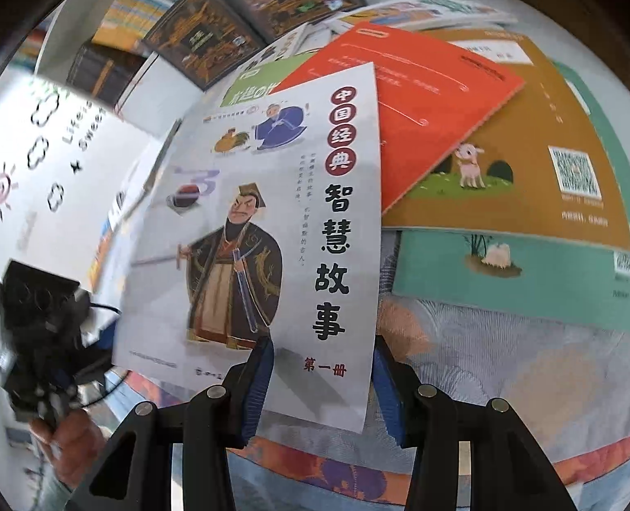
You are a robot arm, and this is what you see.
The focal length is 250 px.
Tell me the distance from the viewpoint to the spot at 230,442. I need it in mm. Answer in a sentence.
The camera sees the spot at 230,442 at a depth of 57 mm.
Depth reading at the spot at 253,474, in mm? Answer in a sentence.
The depth of the spot at 253,474 is 118 mm.
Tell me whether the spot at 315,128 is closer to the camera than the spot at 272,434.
No.
